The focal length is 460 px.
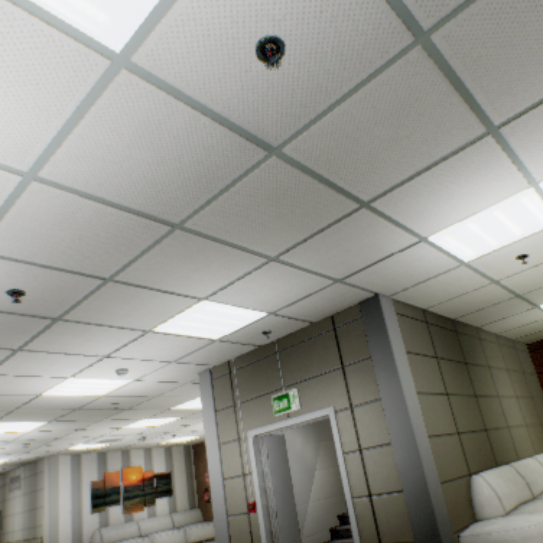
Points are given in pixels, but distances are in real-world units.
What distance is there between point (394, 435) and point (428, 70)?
3.71 metres

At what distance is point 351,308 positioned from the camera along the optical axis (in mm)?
5624

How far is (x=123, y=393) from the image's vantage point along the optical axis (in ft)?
25.7

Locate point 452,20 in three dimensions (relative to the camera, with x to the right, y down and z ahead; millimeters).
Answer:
(862, -1164, 2250)

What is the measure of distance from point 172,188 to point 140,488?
46.7 feet

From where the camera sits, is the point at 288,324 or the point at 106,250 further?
the point at 288,324

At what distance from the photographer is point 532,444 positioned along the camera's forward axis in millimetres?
7427

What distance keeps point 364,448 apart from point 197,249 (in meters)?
3.03

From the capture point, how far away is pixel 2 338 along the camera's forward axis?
4.88 m

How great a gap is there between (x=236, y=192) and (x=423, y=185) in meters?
1.40

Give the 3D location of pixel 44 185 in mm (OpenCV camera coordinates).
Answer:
(-1329, -487, 2877)

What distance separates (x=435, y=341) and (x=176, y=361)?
3639 millimetres

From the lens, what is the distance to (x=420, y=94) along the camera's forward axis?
8.64ft

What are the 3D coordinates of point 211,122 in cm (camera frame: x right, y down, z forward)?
(-31, -79, 261)

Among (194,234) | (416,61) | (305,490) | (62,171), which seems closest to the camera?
(416,61)

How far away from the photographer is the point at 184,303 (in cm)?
478

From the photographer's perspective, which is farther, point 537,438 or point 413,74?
point 537,438

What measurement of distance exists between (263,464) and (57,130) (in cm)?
508

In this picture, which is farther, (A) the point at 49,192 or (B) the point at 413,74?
(A) the point at 49,192

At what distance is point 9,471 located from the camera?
15.0m

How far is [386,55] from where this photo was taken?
237 centimetres

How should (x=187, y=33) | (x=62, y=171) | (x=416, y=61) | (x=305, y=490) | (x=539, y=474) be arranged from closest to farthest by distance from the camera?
(x=187, y=33), (x=416, y=61), (x=62, y=171), (x=539, y=474), (x=305, y=490)

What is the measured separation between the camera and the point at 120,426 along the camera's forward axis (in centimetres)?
1074
